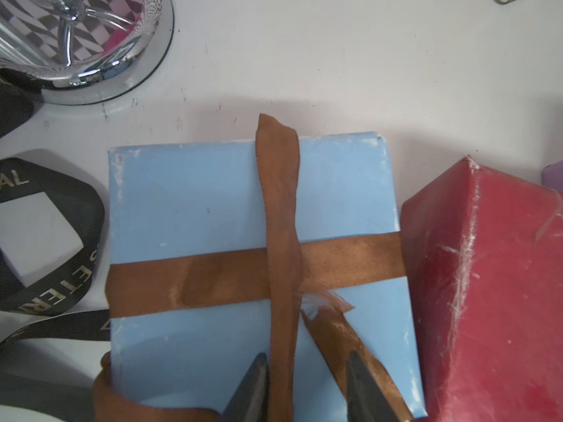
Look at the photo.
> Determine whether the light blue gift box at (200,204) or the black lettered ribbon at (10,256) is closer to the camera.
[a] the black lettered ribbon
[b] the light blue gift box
b
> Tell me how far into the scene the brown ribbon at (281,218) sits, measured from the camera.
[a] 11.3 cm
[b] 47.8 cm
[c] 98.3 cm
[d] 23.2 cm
a
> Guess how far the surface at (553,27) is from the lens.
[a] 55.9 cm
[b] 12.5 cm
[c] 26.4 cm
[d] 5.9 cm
c
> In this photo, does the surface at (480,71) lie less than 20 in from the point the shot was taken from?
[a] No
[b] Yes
b
